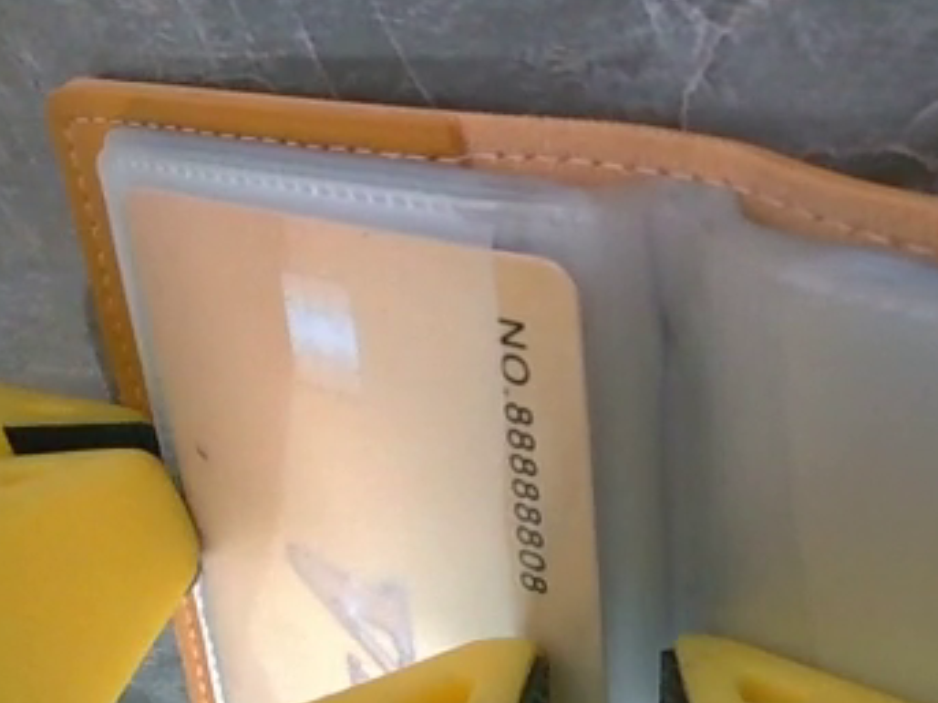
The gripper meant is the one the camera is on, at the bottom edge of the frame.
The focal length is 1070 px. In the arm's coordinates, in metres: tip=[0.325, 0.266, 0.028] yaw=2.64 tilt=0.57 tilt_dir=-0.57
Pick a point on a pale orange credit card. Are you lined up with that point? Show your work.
Pale orange credit card: pixel (370, 455)
Going straight down, the gripper lands at: (606, 683)
Offset right in the image ≈ -0.022 m
Offset up in the image ≈ 0.018 m
Image right, in the arm's axes = (cos(yaw), sin(yaw)) = (cos(2.64), sin(2.64)) = (-0.877, 0.481)
Image up, in the arm's axes = (-sin(yaw), cos(yaw)) = (-0.481, -0.877)
Move = offset right · image right + offset up · image up = -0.022 · (-0.877, 0.481) + 0.018 · (-0.481, -0.877) = (0.011, -0.026) m
New position = tip + move = (0.325, 0.266) + (0.011, -0.026) = (0.336, 0.240) m
Length of the move = √(0.011² + (-0.026)²) = 0.028 m
Lined up (within 0.02 m)? 0.028 ≥ 0.02, so no
